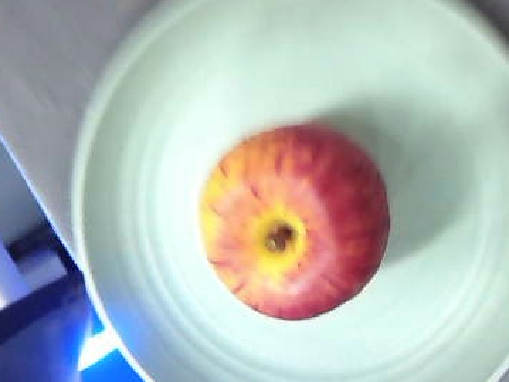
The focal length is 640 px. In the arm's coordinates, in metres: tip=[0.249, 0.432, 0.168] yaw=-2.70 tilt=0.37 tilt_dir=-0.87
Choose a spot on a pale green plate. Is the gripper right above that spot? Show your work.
Pale green plate: pixel (440, 112)
Going straight down, the gripper lands at: (331, 239)
Error right in the picture ≈ 0.041 m
Error up in the picture ≈ 0.048 m
Picture right, in the arm's axes = (cos(yaw), sin(yaw)) = (cos(-2.70), sin(-2.70)) = (-0.904, -0.427)
Picture up, in the arm's axes = (-sin(yaw), cos(yaw)) = (0.427, -0.904)
Move = error right × picture right + error up × picture up = 0.041 × (-0.904, -0.427) + 0.048 × (0.427, -0.904) = (-0.017, -0.061) m
Goal = tip + move = (0.249, 0.432) + (-0.017, -0.061) = (0.232, 0.371) m
Length of the move = √((-0.017)² + (-0.061)²) = 0.063 m
Lined up (within 0.02 m)? 0.063 ≥ 0.02, so no
